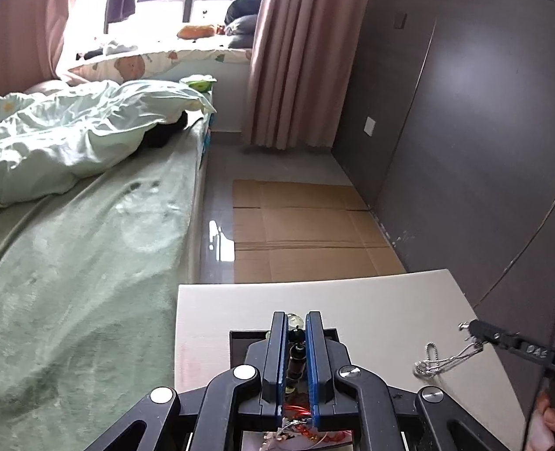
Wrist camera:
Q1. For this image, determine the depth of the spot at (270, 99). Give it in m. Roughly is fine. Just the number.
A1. 1.43

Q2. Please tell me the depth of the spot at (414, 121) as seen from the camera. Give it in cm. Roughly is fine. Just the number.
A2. 95

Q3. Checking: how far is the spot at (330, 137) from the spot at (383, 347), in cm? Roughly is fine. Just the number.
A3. 159

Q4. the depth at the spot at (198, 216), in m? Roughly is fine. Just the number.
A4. 0.85

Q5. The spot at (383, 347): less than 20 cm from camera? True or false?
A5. False

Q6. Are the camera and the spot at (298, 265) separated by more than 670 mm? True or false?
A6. True

